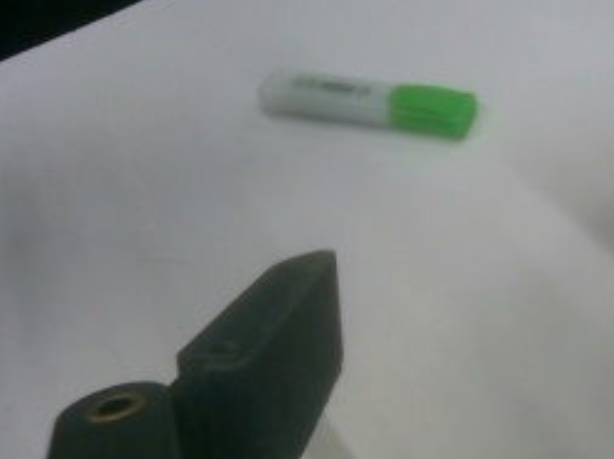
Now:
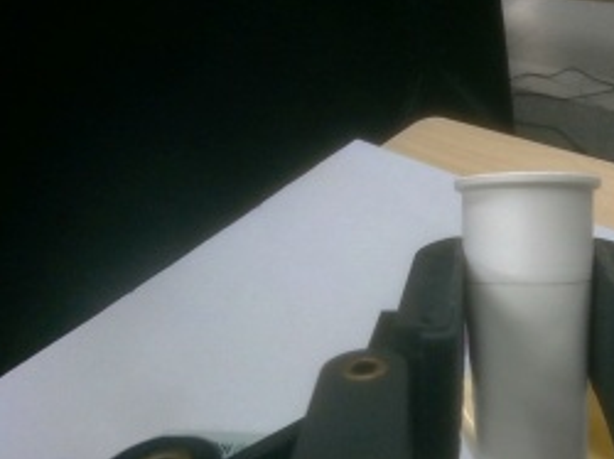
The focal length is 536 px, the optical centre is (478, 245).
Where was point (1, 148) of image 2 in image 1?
out of view
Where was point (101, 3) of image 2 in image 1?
out of view
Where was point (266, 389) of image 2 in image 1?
[387, 54]
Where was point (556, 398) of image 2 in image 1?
moved
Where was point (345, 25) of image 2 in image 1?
out of view
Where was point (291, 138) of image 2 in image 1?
out of view
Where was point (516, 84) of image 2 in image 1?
out of view
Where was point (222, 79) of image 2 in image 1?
out of view
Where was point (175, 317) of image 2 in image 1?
out of view
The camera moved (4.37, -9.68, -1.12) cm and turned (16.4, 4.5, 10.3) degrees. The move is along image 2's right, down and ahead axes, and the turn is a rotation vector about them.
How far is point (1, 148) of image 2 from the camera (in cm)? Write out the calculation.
In image 1: out of view, so can't triangulate
Depth ≈ 71.6 cm
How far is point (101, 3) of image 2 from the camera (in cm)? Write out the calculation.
In image 1: out of view, so can't triangulate
Depth ≈ 75.2 cm
